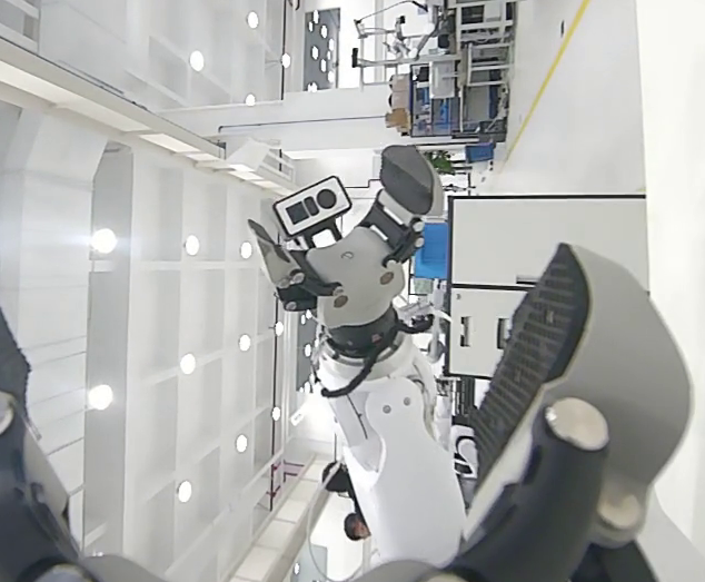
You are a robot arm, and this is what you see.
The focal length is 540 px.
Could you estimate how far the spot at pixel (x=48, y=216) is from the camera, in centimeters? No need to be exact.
346
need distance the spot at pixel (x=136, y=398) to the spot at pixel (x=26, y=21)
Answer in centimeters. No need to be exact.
319
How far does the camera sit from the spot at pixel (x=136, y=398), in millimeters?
4504
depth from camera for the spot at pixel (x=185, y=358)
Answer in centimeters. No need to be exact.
511
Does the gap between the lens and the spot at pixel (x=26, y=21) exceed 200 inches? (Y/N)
N
